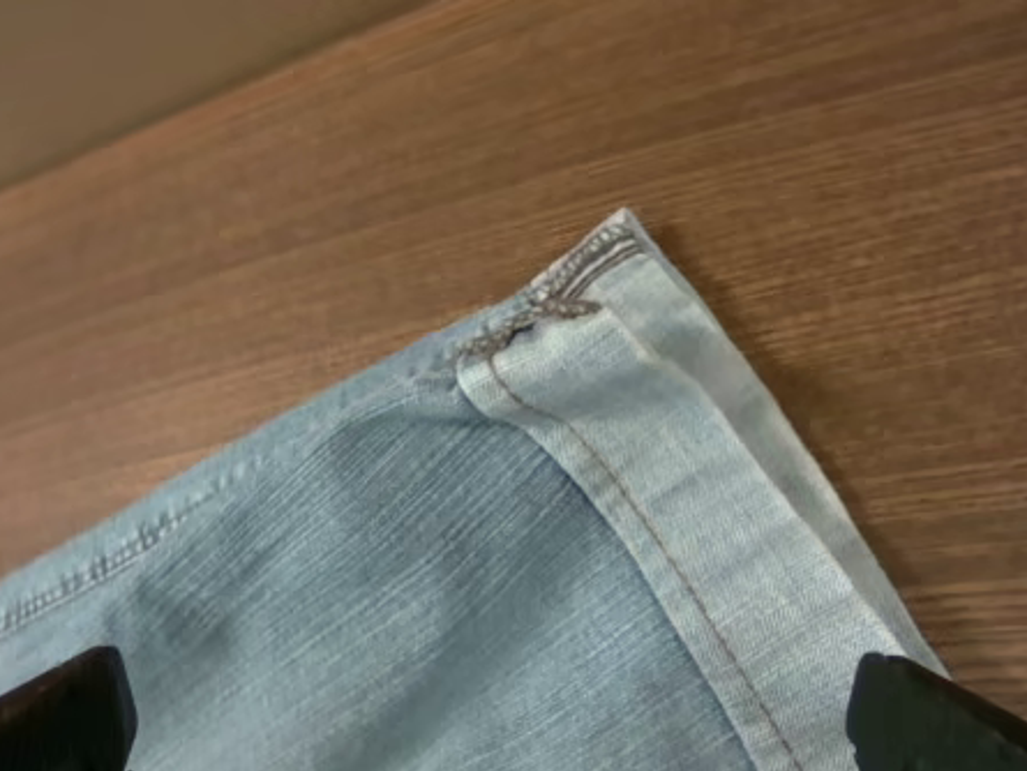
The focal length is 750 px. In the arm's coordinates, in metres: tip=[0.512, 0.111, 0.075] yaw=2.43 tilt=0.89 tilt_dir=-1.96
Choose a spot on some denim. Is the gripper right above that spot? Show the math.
Denim: pixel (501, 603)
Where the gripper would land: (643, 707)
Error right in the image ≈ -0.031 m
Error up in the image ≈ 0.022 m
Image right, in the arm's axes = (cos(yaw), sin(yaw)) = (cos(2.43), sin(2.43)) = (-0.757, 0.653)
Image up, in the arm's axes = (-sin(yaw), cos(yaw)) = (-0.653, -0.757)
Move = error right * image right + error up * image up = -0.031 * (-0.757, 0.653) + 0.022 * (-0.653, -0.757) = (0.009, -0.037) m
New position = tip + move = (0.512, 0.111) + (0.009, -0.037) = (0.521, 0.074) m
Length of the move = sqrt(0.009^2 + (-0.037)^2) = 0.038 m
Lined up (within 0.02 m)? 0.038 >= 0.02, so no
